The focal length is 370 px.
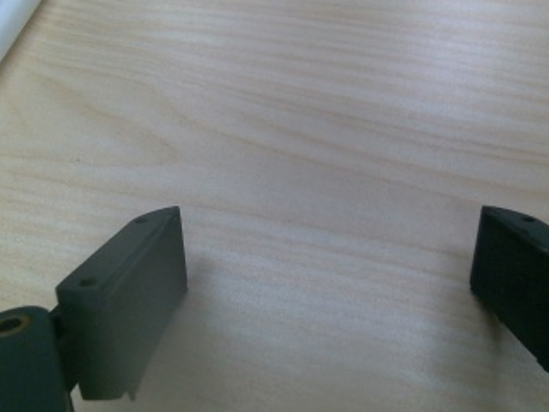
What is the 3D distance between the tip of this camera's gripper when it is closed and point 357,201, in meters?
0.013

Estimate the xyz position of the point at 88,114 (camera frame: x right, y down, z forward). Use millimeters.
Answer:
(-66, -33, 136)

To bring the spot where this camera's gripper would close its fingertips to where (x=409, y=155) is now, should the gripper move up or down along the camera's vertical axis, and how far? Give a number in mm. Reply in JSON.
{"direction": "up", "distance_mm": 23}

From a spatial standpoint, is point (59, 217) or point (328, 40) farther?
point (328, 40)

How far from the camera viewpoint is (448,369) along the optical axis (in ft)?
0.293

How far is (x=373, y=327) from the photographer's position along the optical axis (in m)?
0.095

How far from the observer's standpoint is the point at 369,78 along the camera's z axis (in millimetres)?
138

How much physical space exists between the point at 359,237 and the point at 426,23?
0.340 ft

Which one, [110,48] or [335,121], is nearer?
[335,121]

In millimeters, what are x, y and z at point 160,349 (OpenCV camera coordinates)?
(-29, 36, 96)

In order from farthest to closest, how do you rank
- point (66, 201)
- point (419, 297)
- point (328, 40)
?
1. point (328, 40)
2. point (66, 201)
3. point (419, 297)

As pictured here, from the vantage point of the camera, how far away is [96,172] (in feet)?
0.406

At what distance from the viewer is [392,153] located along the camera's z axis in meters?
0.121

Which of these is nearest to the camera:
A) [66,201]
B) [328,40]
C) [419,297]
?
[419,297]

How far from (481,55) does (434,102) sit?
3.3 centimetres

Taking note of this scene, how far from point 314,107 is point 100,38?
0.311ft

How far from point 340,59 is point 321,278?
8.8 cm

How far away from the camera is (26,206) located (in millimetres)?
119

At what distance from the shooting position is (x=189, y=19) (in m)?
0.159

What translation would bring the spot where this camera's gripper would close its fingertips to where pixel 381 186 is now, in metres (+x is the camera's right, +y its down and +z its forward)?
(0.018, -0.013, 0.004)

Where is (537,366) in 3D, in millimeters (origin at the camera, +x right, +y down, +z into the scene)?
(66, 40, 88)

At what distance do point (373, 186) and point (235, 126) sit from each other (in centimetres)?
5.1

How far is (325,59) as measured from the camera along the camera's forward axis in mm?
144

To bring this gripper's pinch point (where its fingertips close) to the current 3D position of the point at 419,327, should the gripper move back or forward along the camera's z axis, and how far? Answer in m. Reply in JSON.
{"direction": "back", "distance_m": 0.017}

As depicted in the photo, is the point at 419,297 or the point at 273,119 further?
the point at 273,119

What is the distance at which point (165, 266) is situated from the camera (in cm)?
8.0

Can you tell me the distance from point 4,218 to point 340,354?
0.107 meters
